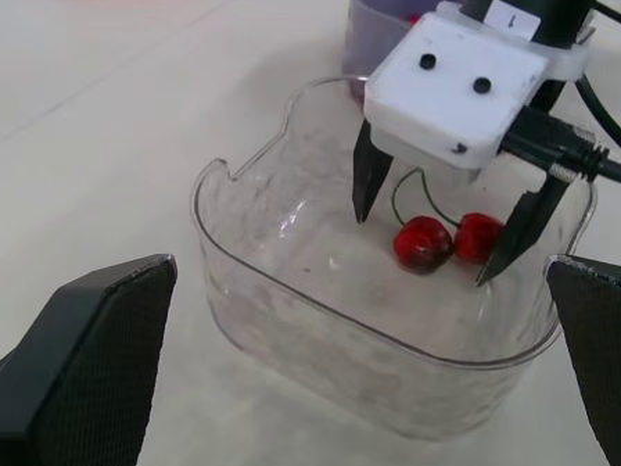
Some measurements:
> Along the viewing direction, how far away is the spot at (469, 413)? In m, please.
~0.216 metres
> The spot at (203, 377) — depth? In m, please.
~0.235 metres
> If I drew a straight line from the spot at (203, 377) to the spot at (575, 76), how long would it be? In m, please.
~0.193 metres
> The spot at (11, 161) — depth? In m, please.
~0.327 metres
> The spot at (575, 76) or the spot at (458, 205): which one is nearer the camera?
The spot at (575, 76)
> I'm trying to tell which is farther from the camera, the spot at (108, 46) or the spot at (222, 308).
The spot at (108, 46)
